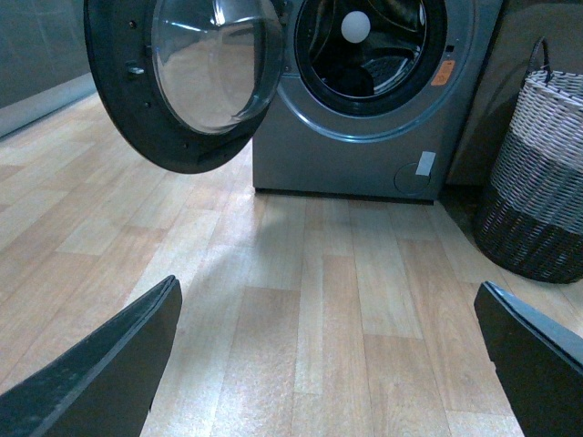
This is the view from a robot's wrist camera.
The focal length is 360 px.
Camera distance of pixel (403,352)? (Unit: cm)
Close to 72.4 centimeters.

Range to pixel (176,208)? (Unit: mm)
Around 1092 millimeters.

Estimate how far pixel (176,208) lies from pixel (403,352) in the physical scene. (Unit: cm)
They're about 74.2 centimeters apart.

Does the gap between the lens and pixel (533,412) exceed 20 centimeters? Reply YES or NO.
NO

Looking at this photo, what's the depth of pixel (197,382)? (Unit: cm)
Pixel (197,382) sits about 63.9 centimeters away.

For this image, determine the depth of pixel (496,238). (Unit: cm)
That's 96.8 centimeters.

